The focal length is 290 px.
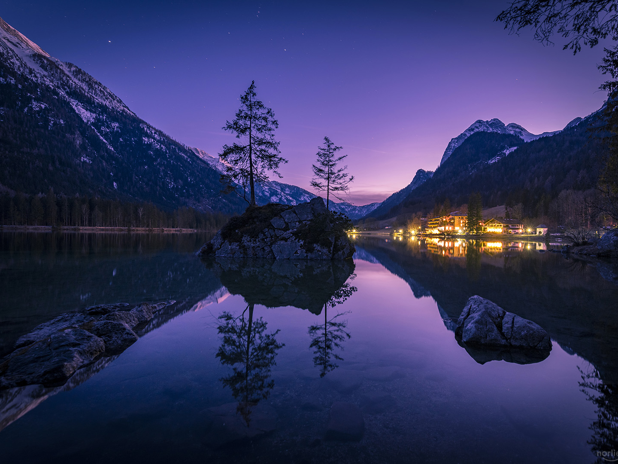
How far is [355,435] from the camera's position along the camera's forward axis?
397 centimetres

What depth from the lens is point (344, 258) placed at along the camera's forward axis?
28.6 m

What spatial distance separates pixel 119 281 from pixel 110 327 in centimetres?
875

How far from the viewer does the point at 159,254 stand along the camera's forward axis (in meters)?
31.0

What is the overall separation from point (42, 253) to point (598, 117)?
49543 mm

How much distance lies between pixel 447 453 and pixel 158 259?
89.9ft

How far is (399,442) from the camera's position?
12.5ft

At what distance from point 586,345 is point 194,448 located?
360 inches

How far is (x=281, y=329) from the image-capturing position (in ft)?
27.5

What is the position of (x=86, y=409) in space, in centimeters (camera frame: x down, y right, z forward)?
(277, -347, 470)

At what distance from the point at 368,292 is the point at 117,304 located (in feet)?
33.1

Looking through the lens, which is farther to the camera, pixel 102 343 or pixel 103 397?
pixel 102 343

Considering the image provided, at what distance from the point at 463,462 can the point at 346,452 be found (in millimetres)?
1420

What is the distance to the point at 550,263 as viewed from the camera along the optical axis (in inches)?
979

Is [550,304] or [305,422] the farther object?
[550,304]

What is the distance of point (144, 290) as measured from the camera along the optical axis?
13.7 m

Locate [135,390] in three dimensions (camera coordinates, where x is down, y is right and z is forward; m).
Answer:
(2.80, -3.06, 5.27)

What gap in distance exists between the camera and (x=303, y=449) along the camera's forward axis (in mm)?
3667

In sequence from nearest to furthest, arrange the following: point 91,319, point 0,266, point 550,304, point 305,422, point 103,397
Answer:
1. point 305,422
2. point 103,397
3. point 91,319
4. point 550,304
5. point 0,266

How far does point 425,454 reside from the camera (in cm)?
356

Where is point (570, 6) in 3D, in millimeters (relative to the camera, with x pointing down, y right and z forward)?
(-5256, 6117, 6474)

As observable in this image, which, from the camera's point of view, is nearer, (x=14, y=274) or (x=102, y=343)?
(x=102, y=343)

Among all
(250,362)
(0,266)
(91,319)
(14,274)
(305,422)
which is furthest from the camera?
(0,266)
